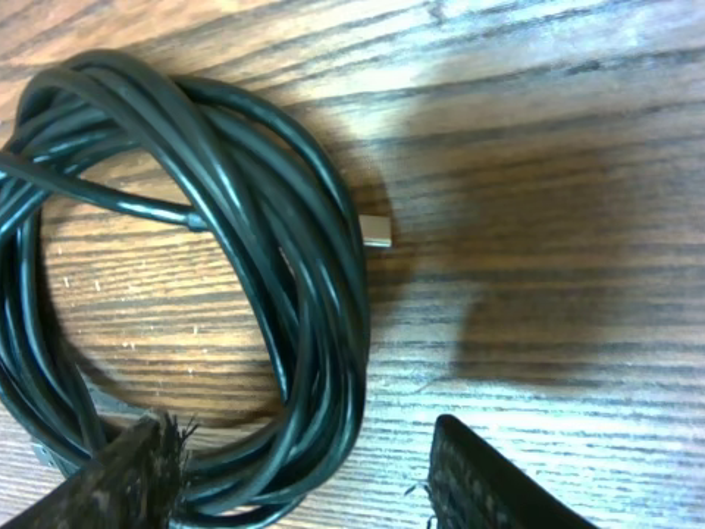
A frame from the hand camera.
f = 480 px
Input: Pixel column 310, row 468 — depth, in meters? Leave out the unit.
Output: 0.114
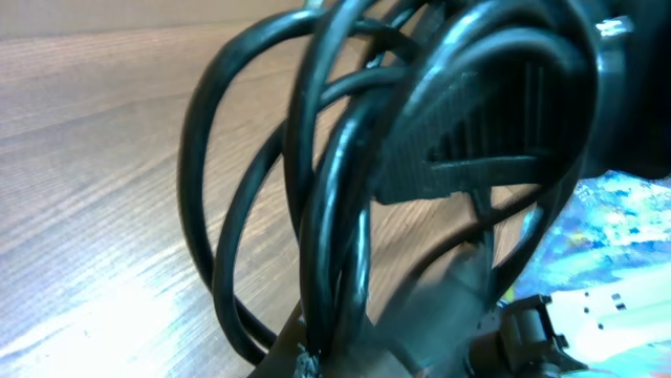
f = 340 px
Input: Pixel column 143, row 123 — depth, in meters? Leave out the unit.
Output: 0.485
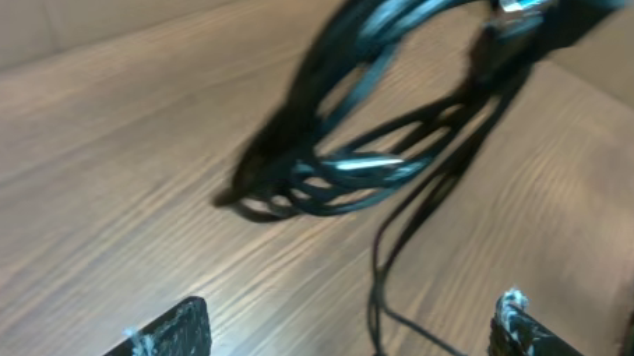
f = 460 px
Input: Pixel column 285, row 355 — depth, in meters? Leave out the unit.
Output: 0.411
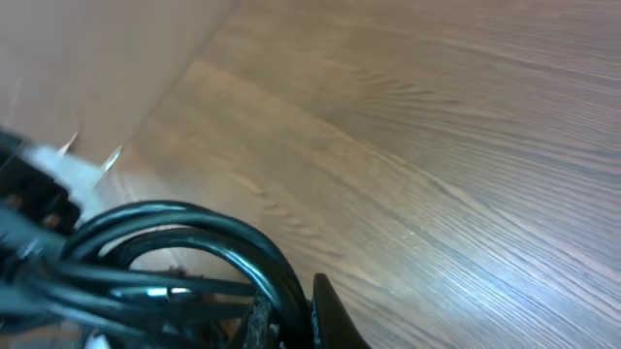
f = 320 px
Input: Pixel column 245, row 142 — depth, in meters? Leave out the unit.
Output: 0.626
